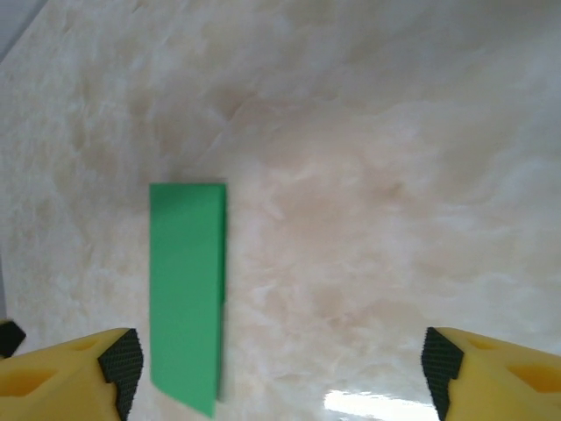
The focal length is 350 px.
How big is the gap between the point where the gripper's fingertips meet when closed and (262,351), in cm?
18.2

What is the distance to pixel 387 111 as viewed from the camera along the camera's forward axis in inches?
7.78

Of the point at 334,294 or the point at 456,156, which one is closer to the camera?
the point at 456,156

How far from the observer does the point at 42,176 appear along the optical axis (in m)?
0.49

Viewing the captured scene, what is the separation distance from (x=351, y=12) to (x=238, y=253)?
182mm

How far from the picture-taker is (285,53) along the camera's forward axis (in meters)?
0.24

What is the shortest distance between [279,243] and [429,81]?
0.454 ft

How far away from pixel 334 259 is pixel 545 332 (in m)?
0.11

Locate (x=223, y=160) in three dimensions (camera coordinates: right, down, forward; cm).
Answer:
(-4.5, -4.3, 27.6)

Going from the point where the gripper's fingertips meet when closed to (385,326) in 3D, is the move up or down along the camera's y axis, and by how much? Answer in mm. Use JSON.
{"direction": "down", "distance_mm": 31}

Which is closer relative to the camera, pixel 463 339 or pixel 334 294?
pixel 463 339

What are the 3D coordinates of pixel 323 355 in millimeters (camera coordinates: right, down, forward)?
(28, 95, 230)

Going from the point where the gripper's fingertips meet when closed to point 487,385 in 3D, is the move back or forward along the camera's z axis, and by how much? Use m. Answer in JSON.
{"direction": "back", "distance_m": 0.027}

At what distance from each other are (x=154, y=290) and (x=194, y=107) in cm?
17.2

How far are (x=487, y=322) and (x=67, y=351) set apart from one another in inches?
7.15

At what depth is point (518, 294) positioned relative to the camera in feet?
0.54

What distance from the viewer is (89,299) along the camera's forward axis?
1.390 ft

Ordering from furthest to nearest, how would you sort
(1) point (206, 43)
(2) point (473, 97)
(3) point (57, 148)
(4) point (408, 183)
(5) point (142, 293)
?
(3) point (57, 148) → (5) point (142, 293) → (1) point (206, 43) → (4) point (408, 183) → (2) point (473, 97)

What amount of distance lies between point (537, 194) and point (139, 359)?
0.583 ft

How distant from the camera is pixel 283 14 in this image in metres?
0.24

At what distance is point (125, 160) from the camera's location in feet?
1.18

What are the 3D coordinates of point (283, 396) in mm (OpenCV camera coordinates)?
(2, 133, 251)

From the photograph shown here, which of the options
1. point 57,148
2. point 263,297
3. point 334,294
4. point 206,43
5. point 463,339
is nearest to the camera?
point 463,339

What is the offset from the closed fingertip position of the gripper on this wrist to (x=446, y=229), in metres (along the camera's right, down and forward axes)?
(0.087, -0.027, 0.089)

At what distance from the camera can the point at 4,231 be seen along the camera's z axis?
60.2cm

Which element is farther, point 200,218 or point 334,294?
point 200,218

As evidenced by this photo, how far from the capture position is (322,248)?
22.7 centimetres
